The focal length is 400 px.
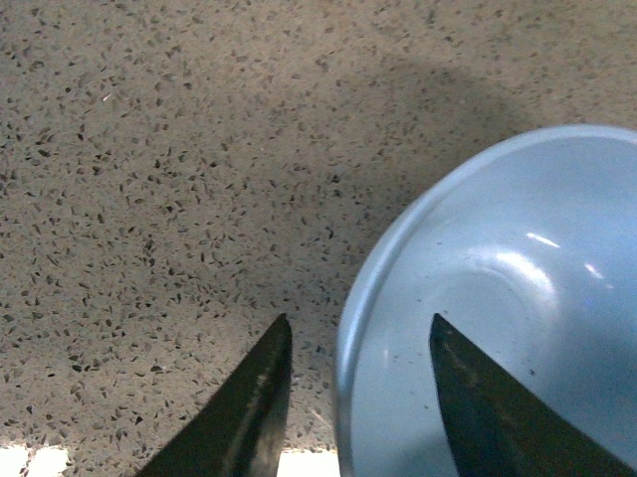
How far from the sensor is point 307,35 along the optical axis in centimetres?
13.9

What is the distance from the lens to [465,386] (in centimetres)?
7.8

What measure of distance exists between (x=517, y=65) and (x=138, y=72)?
0.467 ft

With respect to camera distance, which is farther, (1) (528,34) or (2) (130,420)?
(1) (528,34)

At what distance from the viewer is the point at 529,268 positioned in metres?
0.143

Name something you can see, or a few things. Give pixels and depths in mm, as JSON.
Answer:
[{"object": "blue bowl", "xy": [517, 289], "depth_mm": 145}]

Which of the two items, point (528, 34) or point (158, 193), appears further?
point (528, 34)

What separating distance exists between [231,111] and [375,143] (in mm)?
52

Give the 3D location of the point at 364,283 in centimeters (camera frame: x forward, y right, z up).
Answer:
(8.5, 1.0, -0.8)

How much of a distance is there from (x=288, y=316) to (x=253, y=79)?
0.082 m

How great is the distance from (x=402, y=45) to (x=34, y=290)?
0.490 feet

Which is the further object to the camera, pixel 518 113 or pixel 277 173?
pixel 518 113

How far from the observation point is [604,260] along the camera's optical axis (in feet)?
0.438

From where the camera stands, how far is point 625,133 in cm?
10.0

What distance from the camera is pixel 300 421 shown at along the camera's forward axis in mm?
134

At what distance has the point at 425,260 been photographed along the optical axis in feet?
0.435

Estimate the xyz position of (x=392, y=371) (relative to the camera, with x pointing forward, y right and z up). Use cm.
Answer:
(13.6, 2.6, -4.4)

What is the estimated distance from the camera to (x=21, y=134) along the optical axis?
11.9 cm
